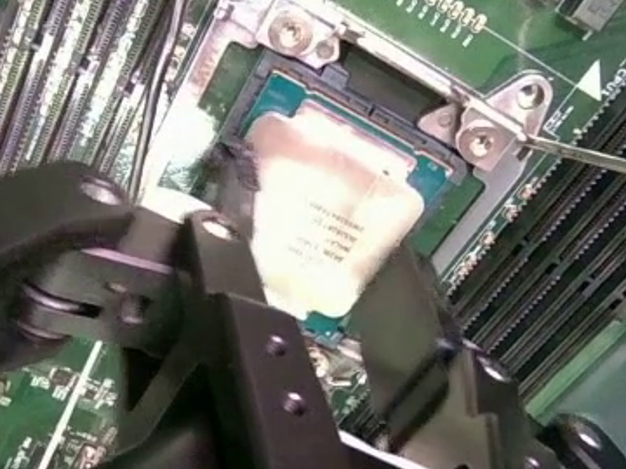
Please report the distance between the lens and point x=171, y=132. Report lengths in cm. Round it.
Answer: ~15 cm
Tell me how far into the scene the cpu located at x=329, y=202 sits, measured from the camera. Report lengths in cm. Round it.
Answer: ~16 cm
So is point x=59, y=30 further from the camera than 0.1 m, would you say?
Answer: yes
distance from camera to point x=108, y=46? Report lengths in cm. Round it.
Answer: ~14 cm
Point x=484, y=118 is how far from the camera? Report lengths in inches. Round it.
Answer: ~6 in
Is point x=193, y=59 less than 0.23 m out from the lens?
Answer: yes
